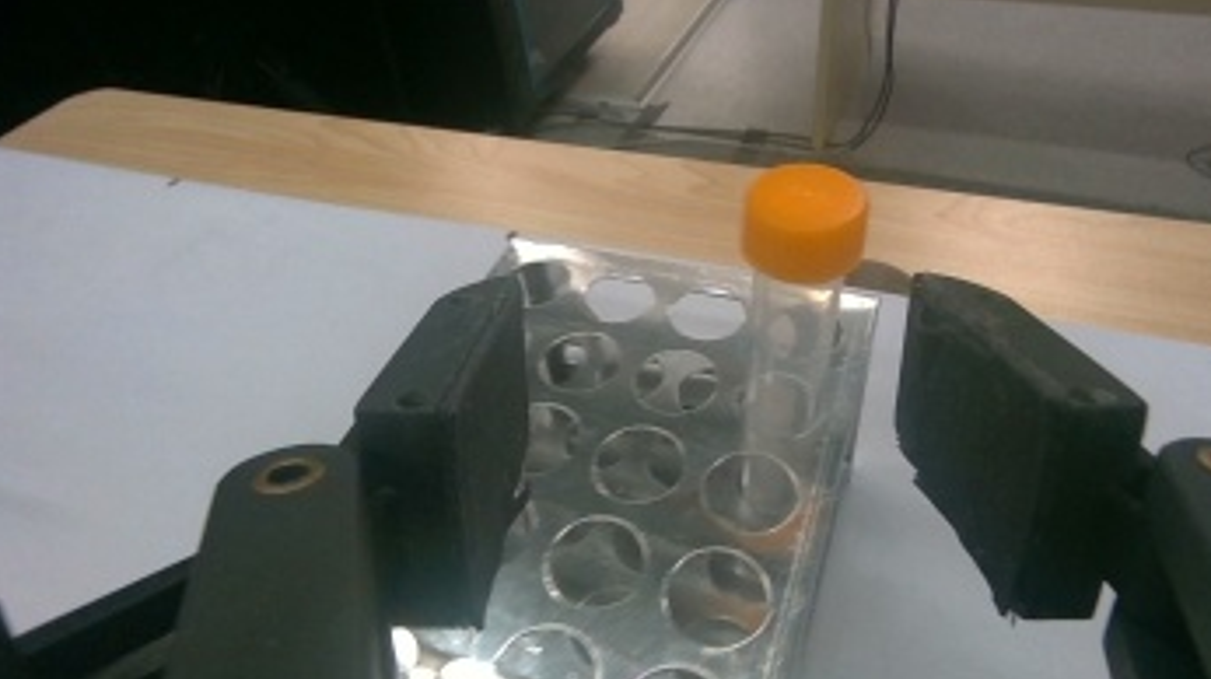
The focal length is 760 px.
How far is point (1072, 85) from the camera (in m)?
1.686
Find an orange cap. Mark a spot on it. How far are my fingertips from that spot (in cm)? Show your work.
Where the fingertips would meet: at (721, 387), depth ≈ 11.2 cm
Orange cap: at (806, 201), depth ≈ 12.8 cm
Forward = object depth - fingertip depth = 12.8 - 11.2 = 1.6 cm
Right of the fingertips ≈ 1.6 cm
Down from the fingertips ≈ -3.0 cm
Distance = √(forward² + right² + down²) = √(1.6² + 1.6² + (-3.0)²) = 3.8 cm
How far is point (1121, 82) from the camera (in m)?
1.679
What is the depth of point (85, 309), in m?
0.326
